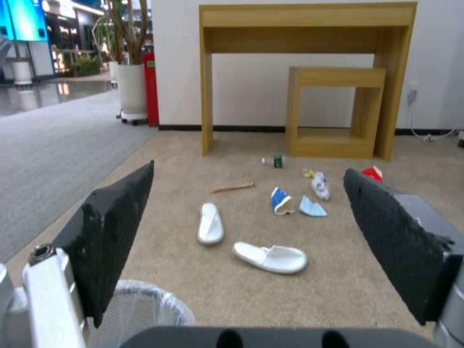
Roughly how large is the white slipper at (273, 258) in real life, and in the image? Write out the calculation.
True span: about 23.7 cm
Endpoints: (235, 254), (306, 262)
Span in the image = sqrt((306 - 235)^2 + (262 - 254)^2) = 71 px
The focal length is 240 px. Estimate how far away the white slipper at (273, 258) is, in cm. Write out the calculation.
Depth = focal length * true span / span in the image = 240 * 23.7 / 71 = 80.1 cm
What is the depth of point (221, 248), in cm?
87.2
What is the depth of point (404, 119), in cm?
211.6
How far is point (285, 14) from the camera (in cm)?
142.6
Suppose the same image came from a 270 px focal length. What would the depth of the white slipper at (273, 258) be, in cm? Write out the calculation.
Depth = focal length * true span / span in the image = 270 * 23.7 / 71 = 90.1 cm
